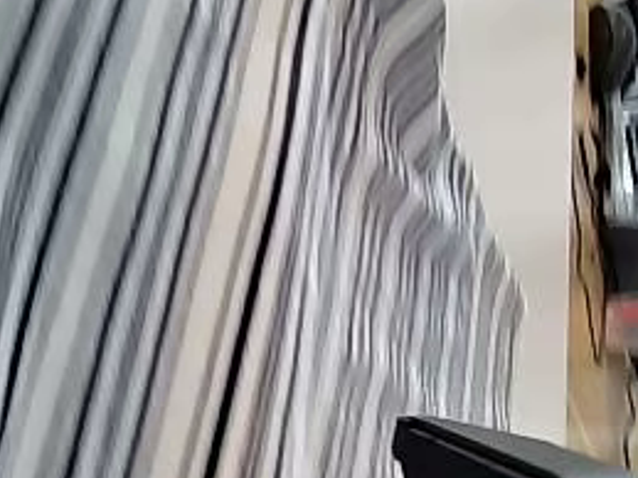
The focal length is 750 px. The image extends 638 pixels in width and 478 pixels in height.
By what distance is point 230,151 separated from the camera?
18.9cm

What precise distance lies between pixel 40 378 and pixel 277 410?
0.267ft

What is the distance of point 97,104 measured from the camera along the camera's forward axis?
14.9 cm

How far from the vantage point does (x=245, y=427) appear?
0.178 metres

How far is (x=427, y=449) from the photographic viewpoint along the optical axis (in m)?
0.094

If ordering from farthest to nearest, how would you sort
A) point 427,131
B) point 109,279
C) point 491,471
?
point 427,131
point 109,279
point 491,471

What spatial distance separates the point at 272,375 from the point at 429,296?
125 mm

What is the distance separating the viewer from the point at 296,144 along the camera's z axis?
219 millimetres

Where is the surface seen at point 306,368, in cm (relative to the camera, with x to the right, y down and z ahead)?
(-0.3, 3.5, 20.9)

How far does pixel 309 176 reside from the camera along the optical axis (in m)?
0.224

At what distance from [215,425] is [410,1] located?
0.196 metres

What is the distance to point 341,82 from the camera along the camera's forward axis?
0.256 metres

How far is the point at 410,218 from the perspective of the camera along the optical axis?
11.77 inches

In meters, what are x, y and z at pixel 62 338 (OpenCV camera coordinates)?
(-0.045, 0.017, 0.129)

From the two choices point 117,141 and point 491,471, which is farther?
point 117,141

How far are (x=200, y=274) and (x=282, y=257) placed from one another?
0.120 ft

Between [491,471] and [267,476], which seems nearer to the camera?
[491,471]

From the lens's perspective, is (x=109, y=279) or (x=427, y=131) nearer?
(x=109, y=279)

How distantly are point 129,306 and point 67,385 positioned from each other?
2.4cm

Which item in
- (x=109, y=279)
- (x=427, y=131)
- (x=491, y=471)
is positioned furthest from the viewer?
(x=427, y=131)

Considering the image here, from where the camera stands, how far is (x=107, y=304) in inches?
5.56

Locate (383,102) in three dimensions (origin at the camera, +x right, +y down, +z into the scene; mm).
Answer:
(20, -45, 287)

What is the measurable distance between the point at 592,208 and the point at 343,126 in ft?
2.038
